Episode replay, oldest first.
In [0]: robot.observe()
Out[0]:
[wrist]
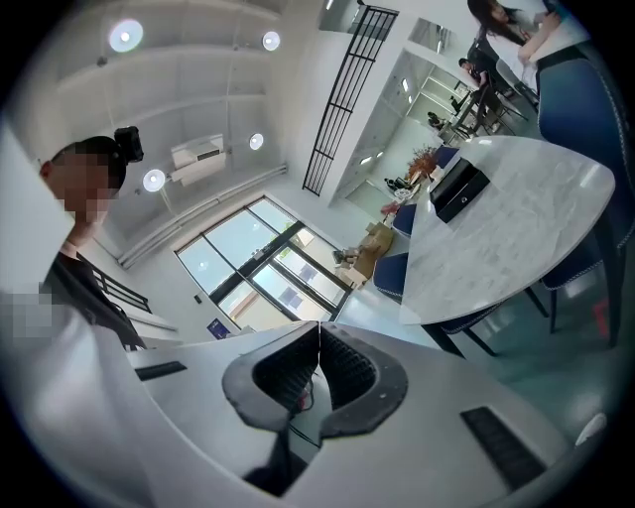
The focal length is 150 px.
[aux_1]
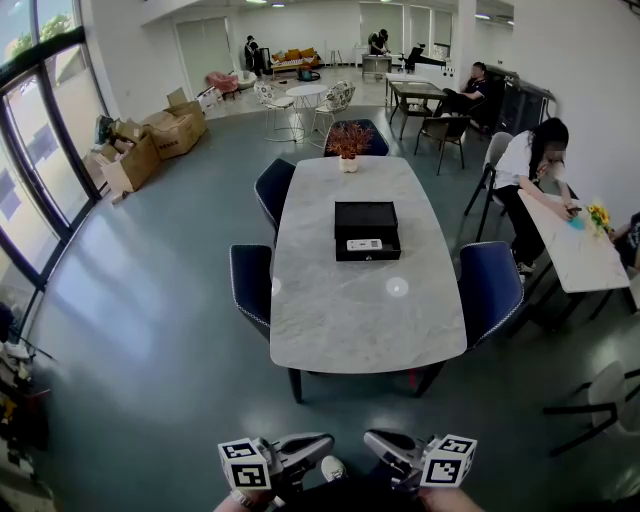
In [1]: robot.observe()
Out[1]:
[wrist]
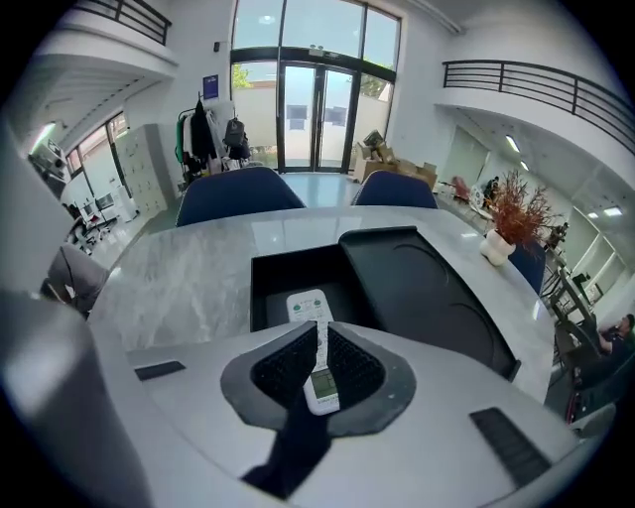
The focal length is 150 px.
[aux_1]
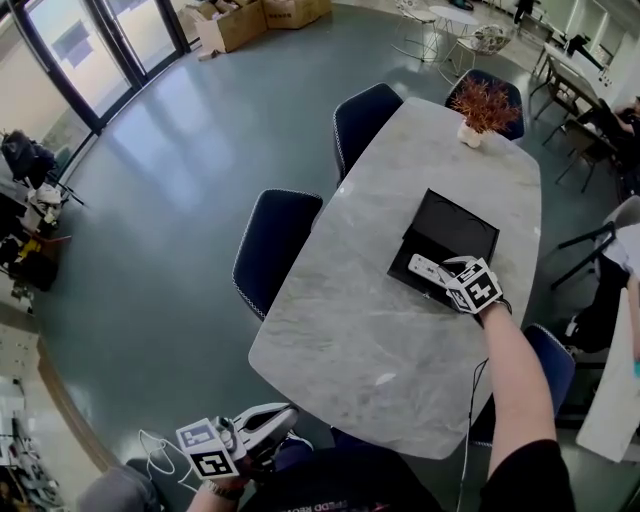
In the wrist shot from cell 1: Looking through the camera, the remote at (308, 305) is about 0.18 meters away.
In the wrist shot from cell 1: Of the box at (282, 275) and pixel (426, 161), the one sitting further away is pixel (426, 161).
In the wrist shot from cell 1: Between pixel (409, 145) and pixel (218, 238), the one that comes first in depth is pixel (218, 238).
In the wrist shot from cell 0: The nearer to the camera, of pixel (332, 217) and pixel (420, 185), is pixel (420, 185).
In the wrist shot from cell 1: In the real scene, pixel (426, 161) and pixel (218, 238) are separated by 4.74 meters, point to point.
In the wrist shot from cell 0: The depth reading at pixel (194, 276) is 3.06 meters.
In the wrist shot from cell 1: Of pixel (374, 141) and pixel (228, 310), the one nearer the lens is pixel (228, 310).
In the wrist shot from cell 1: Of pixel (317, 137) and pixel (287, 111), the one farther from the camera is pixel (317, 137).
